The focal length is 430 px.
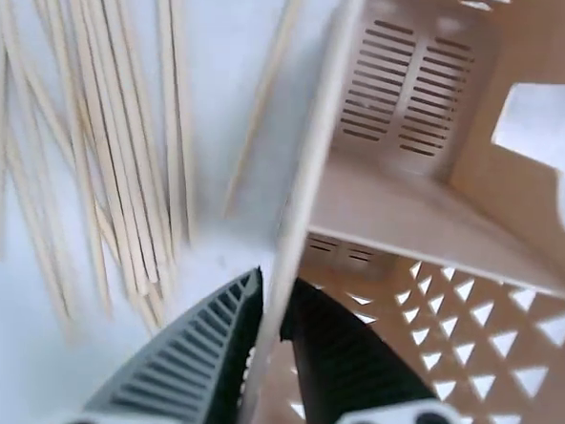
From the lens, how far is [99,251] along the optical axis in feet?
0.839

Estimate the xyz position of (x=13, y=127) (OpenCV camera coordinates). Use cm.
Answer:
(-14.2, -4.5, 23.2)

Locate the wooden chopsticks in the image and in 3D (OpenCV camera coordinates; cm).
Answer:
(111, 149), at (-9.2, -3.4, 23.4)

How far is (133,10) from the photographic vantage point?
0.207 metres

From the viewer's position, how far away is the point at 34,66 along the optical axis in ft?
0.721

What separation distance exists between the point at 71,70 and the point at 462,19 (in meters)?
0.198

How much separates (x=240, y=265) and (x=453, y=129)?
0.461ft

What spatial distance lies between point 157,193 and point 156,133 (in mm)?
33

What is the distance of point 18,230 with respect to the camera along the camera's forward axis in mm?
253

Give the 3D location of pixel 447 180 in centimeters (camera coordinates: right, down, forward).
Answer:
(9.0, -1.7, 23.4)

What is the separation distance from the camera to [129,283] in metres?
0.262

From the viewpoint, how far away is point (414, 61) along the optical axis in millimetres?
216

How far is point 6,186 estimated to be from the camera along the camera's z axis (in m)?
0.244

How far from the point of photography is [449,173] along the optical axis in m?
0.233

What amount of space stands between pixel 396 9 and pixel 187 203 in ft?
0.488

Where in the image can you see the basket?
(434, 217)
